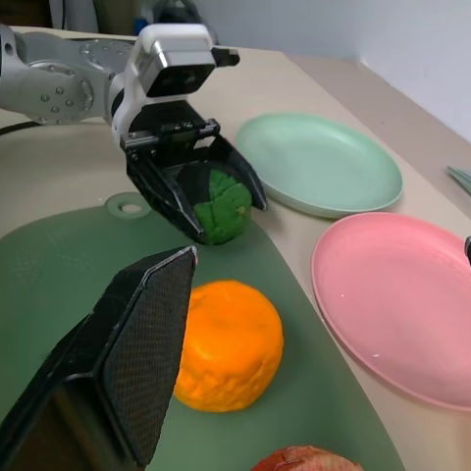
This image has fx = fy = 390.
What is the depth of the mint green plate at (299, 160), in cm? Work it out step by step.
Physical size ≈ 20.4 cm
Opposite edges: (236, 138), (399, 195)
Size in pixels = √((399 - 236)² + (195 - 138)²) = 173 px
Depth = focal length × physical size / size in pixels = 390 × 20.4 / 173 = 46.0 cm
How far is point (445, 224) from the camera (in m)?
0.450
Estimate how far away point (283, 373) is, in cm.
25.7
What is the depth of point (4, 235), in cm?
28.3
